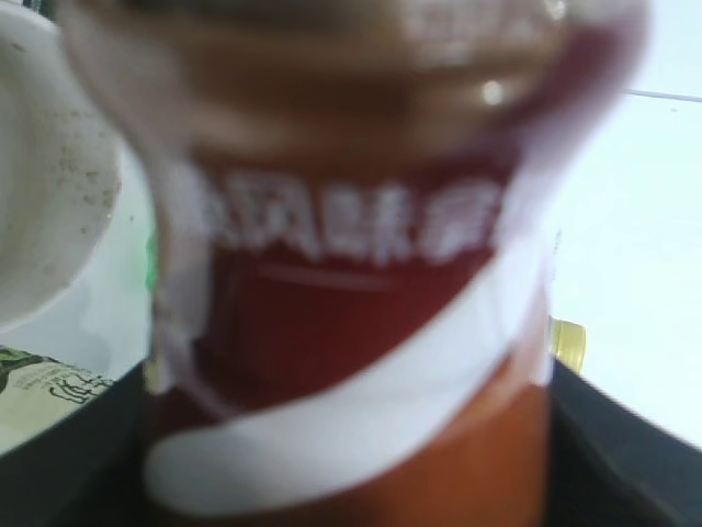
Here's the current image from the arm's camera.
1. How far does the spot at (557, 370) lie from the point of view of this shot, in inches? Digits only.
3.7
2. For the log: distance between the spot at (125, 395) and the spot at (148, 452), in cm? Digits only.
1.6
